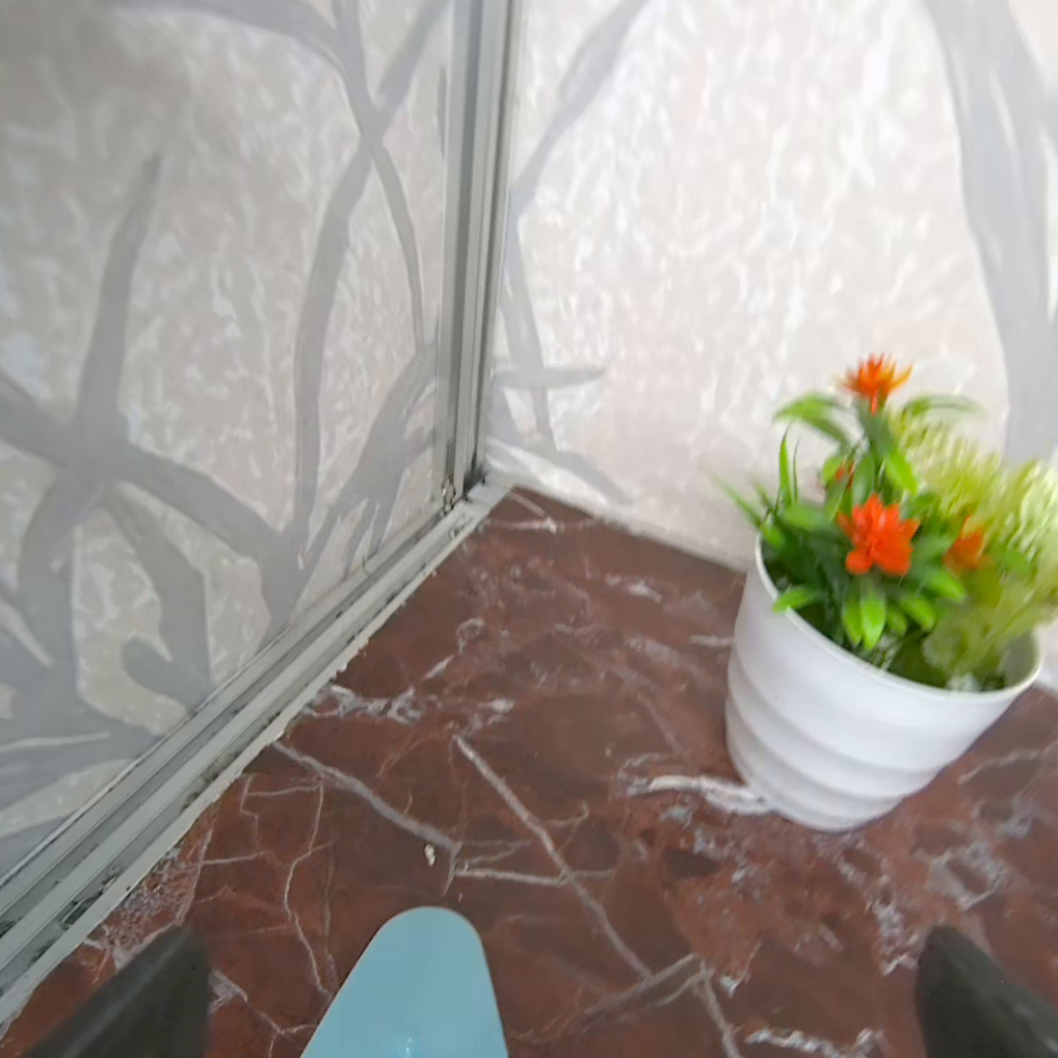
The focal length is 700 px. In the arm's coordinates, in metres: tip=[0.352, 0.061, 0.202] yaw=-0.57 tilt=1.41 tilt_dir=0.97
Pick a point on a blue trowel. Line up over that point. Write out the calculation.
Blue trowel: pixel (402, 1042)
Where the gripper would land: below the picture
Error right in the picture ≈ -0.026 m
Error up in the picture ≈ 0.056 m
Picture right, in the arm's axes = (cos(yaw), sin(yaw)) = (cos(-0.57), sin(-0.57)) = (0.842, -0.540)
Picture up, in the arm's axes = (-sin(yaw), cos(yaw)) = (0.540, 0.842)
Move = error right * picture right + error up * picture up = -0.026 * (0.842, -0.540) + 0.056 * (0.540, 0.842) = (0.008, 0.061) m
Goal = tip + move = (0.352, 0.061) + (0.008, 0.061) = (0.360, 0.122) m
Distance to move = sqrt(0.008^2 + 0.061^2) = 0.062 m
Lined up already (within 0.02 m)? 0.062 >= 0.02, so no
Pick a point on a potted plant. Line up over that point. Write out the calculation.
Potted plant: pixel (924, 557)
Where the gripper would land: below the picture
Error right in the picture ≈ 0.146 m
Error up in the picture ≈ 0.176 m
Picture right, in the arm's axes = (cos(yaw), sin(yaw)) = (cos(-0.57), sin(-0.57)) = (0.842, -0.540)
Picture up, in the arm's axes = (-sin(yaw), cos(yaw)) = (0.540, 0.842)
Move = error right * picture right + error up * picture up = 0.146 * (0.842, -0.540) + 0.176 * (0.540, 0.842) = (0.218, 0.069) m
Goal = tip + move = (0.352, 0.061) + (0.218, 0.069) = (0.570, 0.130) m
Distance to move = sqrt(0.218^2 + 0.069^2) = 0.229 m
Lined up already (within 0.02 m)? 0.229 >= 0.02, so no
